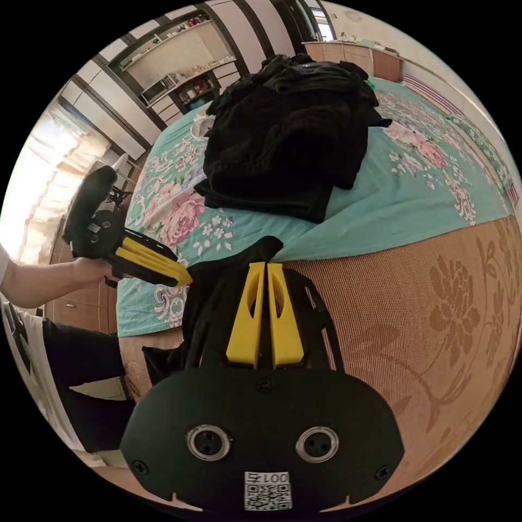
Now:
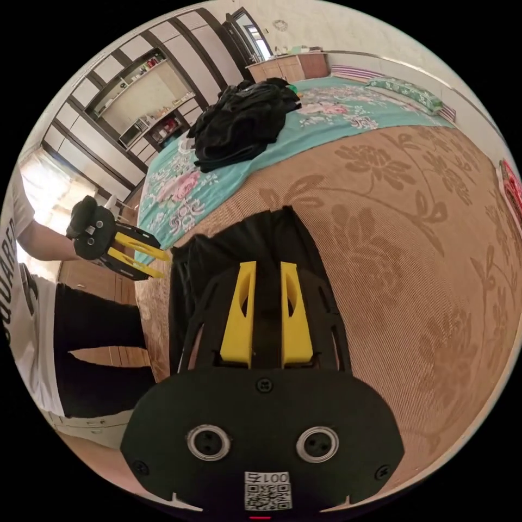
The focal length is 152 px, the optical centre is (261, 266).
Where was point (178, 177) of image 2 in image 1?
[175, 188]
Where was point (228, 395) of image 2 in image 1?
on the gripper
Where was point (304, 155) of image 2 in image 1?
[392, 259]
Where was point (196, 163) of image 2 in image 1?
[197, 189]
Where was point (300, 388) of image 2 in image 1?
on the gripper
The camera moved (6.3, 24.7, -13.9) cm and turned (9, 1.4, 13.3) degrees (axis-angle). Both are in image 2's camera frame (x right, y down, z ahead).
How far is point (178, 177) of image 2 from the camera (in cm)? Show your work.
Same point in image 1: (175, 188)
Lens distortion: too large to triangulate
Depth ≈ 47.0 cm
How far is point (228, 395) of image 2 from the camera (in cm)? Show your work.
Same point in image 1: it moves with the camera, so can't triangulate
Depth ≈ 4.1 cm
